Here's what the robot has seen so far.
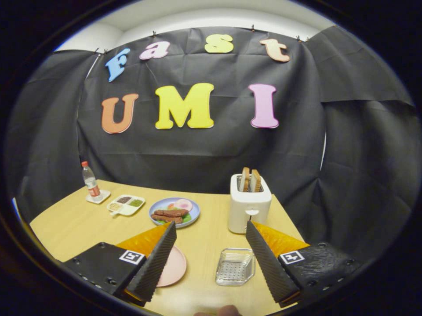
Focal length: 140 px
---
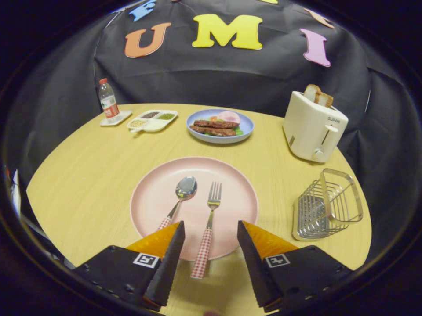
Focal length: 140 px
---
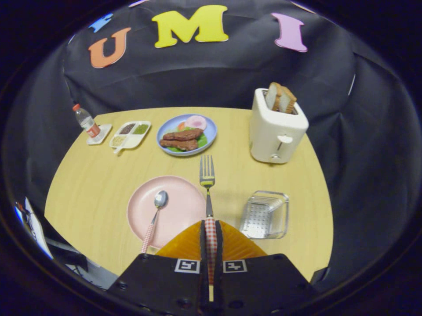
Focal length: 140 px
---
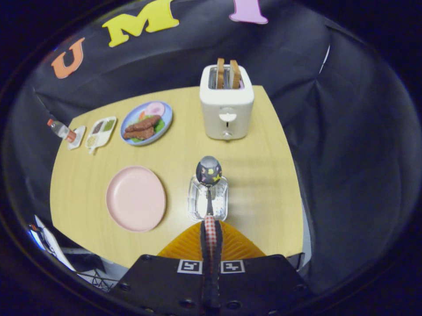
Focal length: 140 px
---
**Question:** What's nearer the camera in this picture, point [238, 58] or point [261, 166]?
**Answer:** Point [261, 166] is the nearer one.

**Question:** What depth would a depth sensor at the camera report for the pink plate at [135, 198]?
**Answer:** About 339 mm.

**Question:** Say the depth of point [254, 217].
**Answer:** 300 mm from the camera.

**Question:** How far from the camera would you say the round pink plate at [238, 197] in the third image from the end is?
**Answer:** 217 mm from the camera.

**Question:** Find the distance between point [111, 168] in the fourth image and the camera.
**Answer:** Depth: 392 mm.

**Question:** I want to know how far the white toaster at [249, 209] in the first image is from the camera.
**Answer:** Around 353 mm.

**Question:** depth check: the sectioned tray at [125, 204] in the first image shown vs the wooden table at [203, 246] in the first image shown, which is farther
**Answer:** I think the sectioned tray.

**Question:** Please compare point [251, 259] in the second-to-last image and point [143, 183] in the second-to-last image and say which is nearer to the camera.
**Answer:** Point [251, 259] in the second-to-last image is closer to the camera.

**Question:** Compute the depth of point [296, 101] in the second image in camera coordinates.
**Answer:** Depth: 327 mm.

